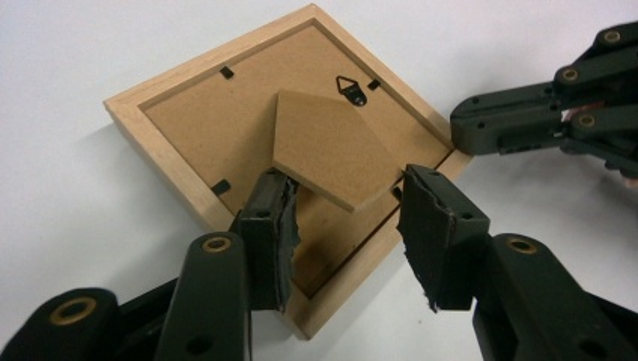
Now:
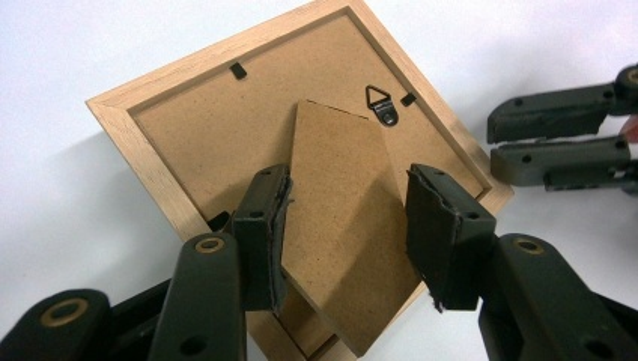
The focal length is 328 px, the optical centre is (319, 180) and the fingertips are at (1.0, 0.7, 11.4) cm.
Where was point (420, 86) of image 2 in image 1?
[383, 73]
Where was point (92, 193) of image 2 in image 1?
[109, 170]
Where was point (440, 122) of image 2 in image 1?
[403, 100]
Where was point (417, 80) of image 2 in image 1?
[380, 69]
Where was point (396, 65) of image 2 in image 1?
[360, 59]
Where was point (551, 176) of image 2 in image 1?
[502, 140]
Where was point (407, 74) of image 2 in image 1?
[370, 65]
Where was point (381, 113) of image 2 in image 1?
[352, 97]
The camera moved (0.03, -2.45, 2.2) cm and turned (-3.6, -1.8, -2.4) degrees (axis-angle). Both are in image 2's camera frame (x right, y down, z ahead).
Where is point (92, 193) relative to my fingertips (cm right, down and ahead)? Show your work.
Same point in image 1: (109, 170)
Lens distortion: small
With the camera's turn undone = (109, 170) rotated by (3.6, 1.8, 2.4) degrees = (123, 141)
Parallax in y = 141 - 193 = -52 px
Pixels from centre = 141 - 180 = -39 px
Depth = (focal length · move down - pixels from centre · move ahead) / parallax = (328 · (-2.45) - (-39) · 2.2) / (-52) = (-803.6 - (-85.8)) / (-52) = -717.8 / (-52) = 13.8 cm
Right of the camera = (x - centre x) · depth / focal length = (92 - 319) · 13.8 / 328 = -9.6 cm
Down from the camera = (y - centre y) · depth / focal length = (193 - 180) · 13.8 / 328 = 0.5 cm
Offset = (right, down, depth) - fingertips = (-9.6, 0.5, 13.8) - (1.0, 0.7, 11.4) = (-10.6, -0.2, 2.4) cm
Between the fingers? no
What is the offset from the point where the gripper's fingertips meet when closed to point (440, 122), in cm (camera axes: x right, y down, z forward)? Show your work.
Same point in image 1: (403, 100)
Lens distortion: small
With the camera's turn undone = (403, 100) rotated by (3.6, 1.8, 2.4) degrees = (419, 81)
Parallax in y = 81 - 122 = -41 px
Pixels from centre = 81 - 180 = -99 px
Depth = (focal length · move down - pixels from centre · move ahead) / parallax = (328 · (-2.45) - (-99) · 2.2) / (-41) = (-803.6 - (-217.8)) / (-41) = -585.8 / (-41) = 14.3 cm
Right of the camera = (x - centre x) · depth / focal length = (440 - 319) · 14.3 / 328 = 5.3 cm
Down from the camera = (y - centre y) · depth / focal length = (122 - 180) · 14.3 / 328 = -2.5 cm
Offset = (right, down, depth) - fingertips = (5.3, -2.5, 14.3) - (1.0, 0.7, 11.4) = (4.3, -3.2, 2.9) cm
Between the fingers? no
